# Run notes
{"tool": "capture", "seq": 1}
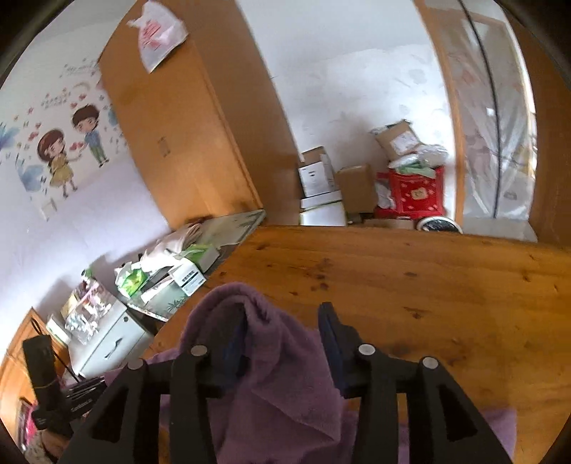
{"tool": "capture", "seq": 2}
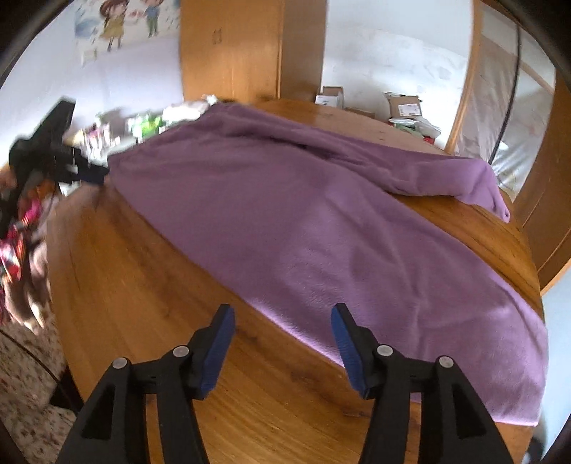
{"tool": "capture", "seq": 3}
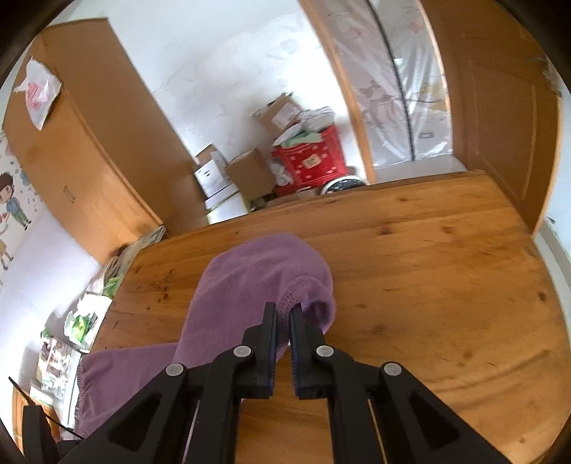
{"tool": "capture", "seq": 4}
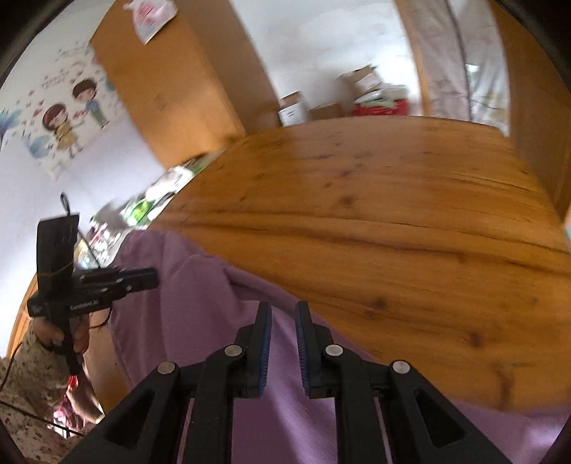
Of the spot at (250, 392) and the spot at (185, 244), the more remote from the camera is the spot at (185, 244).
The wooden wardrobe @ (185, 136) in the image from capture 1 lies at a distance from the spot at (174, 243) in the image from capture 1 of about 19.5 inches.
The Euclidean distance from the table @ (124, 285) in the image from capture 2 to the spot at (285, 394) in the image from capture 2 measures 5.6 inches.
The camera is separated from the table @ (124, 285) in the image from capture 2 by 5.5 inches.
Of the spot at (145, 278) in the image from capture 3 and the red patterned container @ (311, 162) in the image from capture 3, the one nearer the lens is the spot at (145, 278) in the image from capture 3.
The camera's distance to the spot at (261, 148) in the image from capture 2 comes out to 11.0 inches.
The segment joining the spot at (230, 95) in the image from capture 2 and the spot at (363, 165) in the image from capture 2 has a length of 48.4 inches.
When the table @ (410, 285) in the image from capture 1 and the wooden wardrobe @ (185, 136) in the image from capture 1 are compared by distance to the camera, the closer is the table.
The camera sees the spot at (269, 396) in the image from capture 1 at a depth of 5.1 inches.
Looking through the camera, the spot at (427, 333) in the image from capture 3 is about 5.5 inches away.
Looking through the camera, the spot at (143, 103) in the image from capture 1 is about 31.3 inches away.
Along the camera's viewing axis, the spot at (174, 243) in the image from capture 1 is 32.8 inches out.
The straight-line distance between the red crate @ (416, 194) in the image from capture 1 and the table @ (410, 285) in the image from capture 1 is 32.6 inches.
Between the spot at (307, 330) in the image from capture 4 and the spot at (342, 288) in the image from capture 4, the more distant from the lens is the spot at (342, 288) in the image from capture 4.
